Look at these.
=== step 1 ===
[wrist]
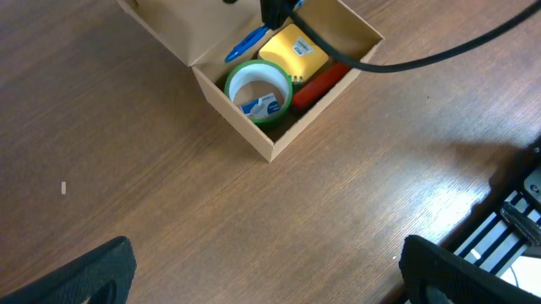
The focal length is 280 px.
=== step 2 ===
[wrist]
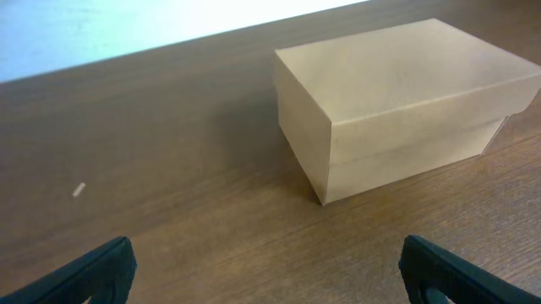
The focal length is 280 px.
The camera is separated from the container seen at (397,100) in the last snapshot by 20.7cm.
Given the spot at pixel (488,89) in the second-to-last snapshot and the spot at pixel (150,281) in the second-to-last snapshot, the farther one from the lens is the spot at pixel (488,89) in the second-to-last snapshot.
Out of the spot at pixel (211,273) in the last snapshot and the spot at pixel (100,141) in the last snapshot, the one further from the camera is the spot at pixel (100,141) in the last snapshot.
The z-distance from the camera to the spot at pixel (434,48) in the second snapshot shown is 26.3cm.
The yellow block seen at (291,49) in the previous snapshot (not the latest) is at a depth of 40.6cm.
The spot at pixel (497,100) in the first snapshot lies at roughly 42.4cm from the camera.
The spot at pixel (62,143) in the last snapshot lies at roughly 35.9cm from the camera.
